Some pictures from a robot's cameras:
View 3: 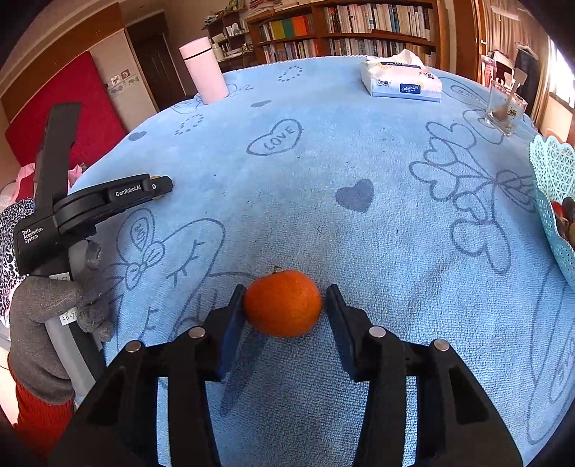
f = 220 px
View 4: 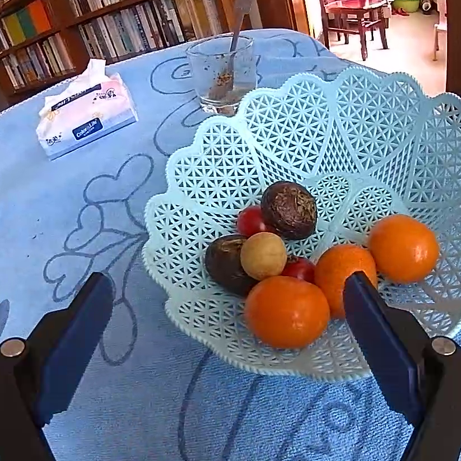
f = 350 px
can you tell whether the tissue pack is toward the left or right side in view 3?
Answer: Right.
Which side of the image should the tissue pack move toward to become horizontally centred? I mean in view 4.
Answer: Right.
